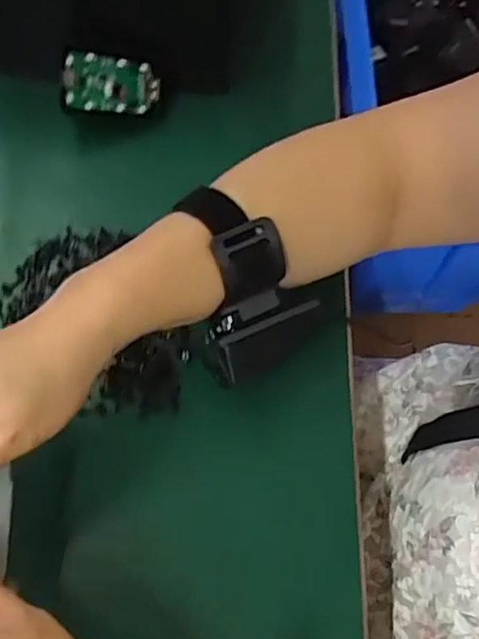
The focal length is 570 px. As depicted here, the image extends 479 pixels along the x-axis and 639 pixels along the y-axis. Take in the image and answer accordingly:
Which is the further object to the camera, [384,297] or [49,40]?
[384,297]

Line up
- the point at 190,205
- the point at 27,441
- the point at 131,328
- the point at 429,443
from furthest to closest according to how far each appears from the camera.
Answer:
the point at 429,443 > the point at 190,205 > the point at 131,328 > the point at 27,441

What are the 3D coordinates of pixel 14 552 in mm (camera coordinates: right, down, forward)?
(-127, 131, 295)

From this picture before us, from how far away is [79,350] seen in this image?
26.4 centimetres

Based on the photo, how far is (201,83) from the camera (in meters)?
0.474

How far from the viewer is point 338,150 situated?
333 mm

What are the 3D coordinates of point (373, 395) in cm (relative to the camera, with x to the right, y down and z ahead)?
(11.0, 6.6, 48.2)

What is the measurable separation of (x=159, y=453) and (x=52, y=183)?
8.35 inches

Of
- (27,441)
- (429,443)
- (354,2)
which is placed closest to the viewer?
(27,441)

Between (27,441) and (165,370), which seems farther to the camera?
(165,370)

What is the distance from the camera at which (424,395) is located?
1.544 feet

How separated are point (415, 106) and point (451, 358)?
242mm

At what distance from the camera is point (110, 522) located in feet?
1.065

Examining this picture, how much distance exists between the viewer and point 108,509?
327mm

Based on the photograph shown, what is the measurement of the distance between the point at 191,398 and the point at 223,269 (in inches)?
3.90

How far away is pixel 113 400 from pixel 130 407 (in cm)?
1.1

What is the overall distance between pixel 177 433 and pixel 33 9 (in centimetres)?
30.0

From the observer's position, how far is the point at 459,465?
389 millimetres

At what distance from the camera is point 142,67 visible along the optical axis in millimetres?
441

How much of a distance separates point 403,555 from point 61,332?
0.961 ft

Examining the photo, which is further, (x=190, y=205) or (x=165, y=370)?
(x=165, y=370)

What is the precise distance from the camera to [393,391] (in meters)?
0.500

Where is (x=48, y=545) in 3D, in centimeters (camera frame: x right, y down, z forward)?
(-11.1, 13.0, 30.5)
